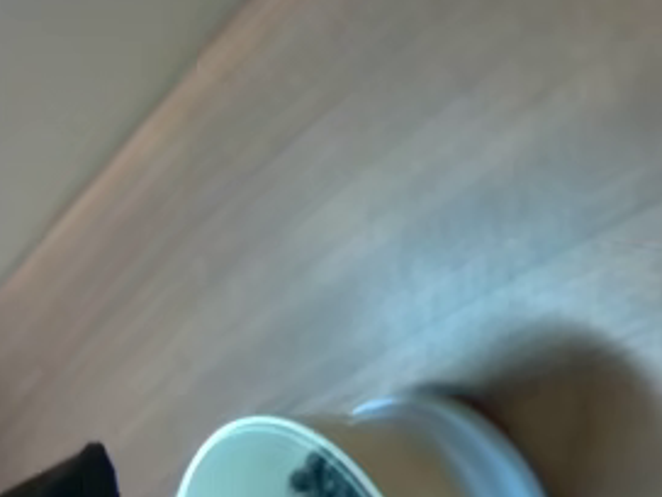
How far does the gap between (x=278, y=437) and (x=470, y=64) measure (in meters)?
0.20

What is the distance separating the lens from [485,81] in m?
0.36

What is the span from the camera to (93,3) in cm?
46.5

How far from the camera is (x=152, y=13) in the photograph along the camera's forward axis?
1.593ft

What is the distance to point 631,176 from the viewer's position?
1.023 ft

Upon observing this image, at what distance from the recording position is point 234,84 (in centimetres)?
50.5

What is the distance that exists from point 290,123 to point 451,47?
12.4cm

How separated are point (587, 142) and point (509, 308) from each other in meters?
0.09

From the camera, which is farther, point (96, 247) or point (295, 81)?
point (96, 247)

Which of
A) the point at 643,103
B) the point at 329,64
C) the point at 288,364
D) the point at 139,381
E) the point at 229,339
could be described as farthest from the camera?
the point at 139,381

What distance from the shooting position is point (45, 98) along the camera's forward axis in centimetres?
53.7

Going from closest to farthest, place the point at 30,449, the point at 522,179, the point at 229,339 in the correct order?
the point at 522,179 → the point at 229,339 → the point at 30,449

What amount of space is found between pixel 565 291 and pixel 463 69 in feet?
0.39

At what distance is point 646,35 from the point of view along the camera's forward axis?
0.990 feet

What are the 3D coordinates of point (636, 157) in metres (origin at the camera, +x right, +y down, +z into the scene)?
(0.126, -0.038, 0.309)

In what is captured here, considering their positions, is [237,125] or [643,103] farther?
[237,125]

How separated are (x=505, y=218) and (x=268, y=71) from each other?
0.620 ft

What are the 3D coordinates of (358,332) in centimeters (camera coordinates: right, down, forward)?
(1.7, 4.5, 44.1)

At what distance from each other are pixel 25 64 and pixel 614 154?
350mm

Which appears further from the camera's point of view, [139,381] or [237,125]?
[139,381]

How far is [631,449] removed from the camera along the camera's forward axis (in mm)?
323

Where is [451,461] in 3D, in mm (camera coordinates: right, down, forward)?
(54, 93, 347)

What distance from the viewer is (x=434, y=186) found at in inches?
15.47
